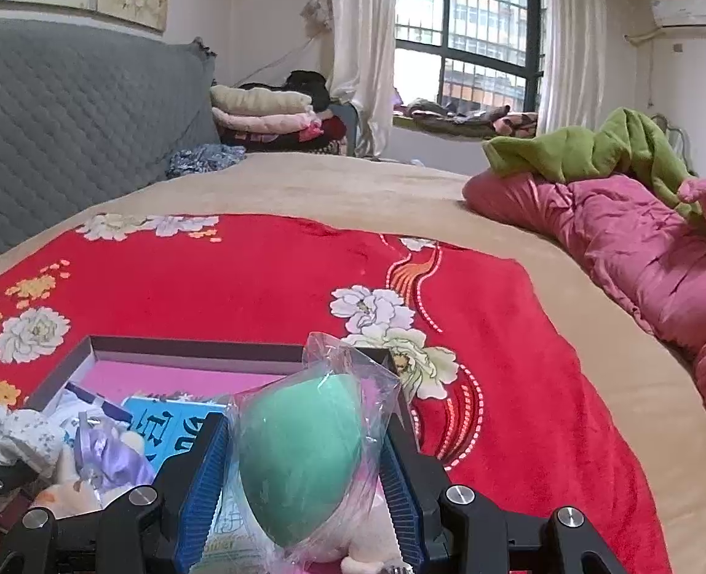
Prompt: How far are the point at (432, 489) and the point at (372, 539) from each other in meters? A rough figure will do.
Response: 0.11 meters

Prompt: How far into the scene is the point at (372, 539), counting from the camera in meters? A rough figure will do.
Response: 0.15 meters

Prompt: Determine whether the bed at (435, 197) is positioned at a distance of less than 2.7 meters from the camera. Answer yes or no.
Response: Yes

